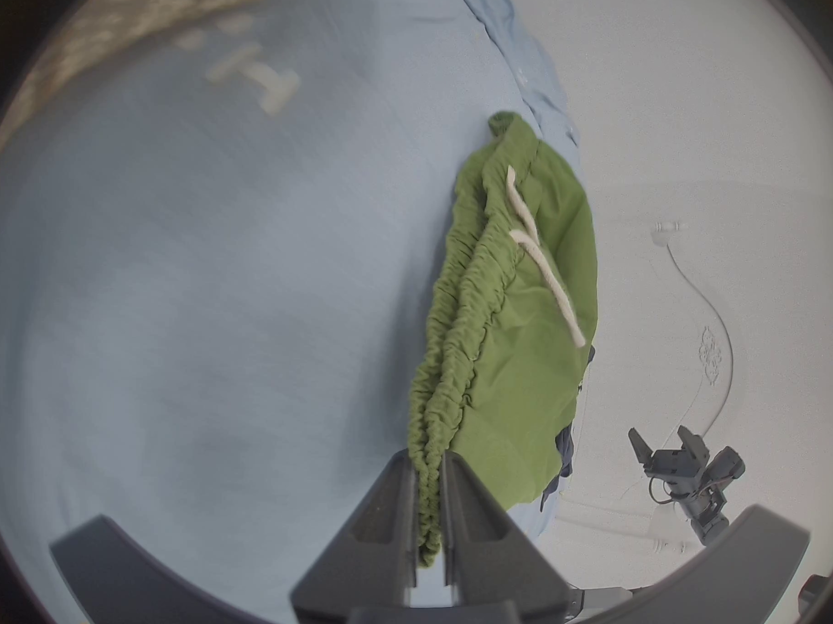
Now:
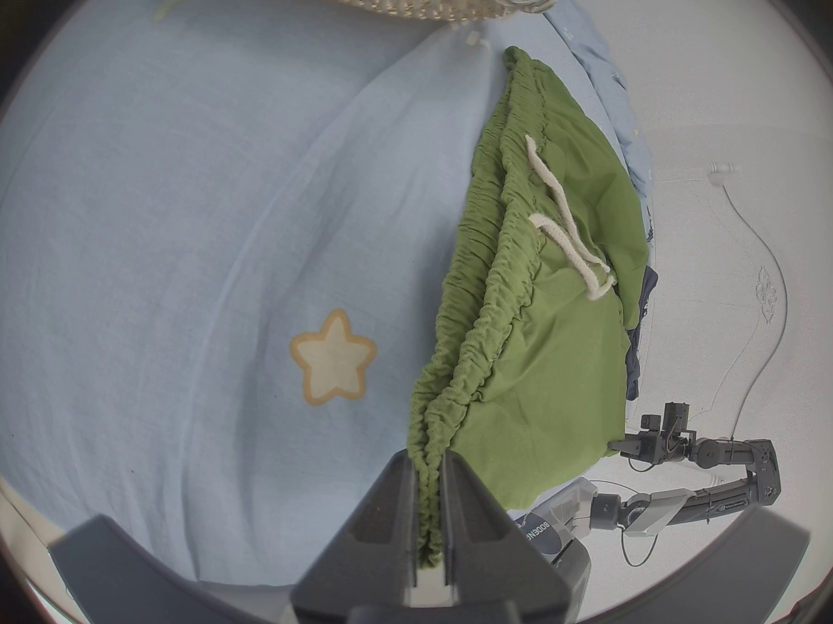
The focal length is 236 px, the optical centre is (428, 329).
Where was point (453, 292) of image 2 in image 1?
moved
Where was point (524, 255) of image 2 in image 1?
moved
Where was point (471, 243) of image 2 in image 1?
moved
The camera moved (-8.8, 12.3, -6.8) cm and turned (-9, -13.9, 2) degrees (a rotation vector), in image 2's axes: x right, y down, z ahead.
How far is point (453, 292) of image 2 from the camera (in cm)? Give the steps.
In image 1: it moved, so can't triangulate
Depth ≈ 10.5 cm
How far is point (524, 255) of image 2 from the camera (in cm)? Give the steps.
In image 1: it moved, so can't triangulate
Depth ≈ 10.5 cm
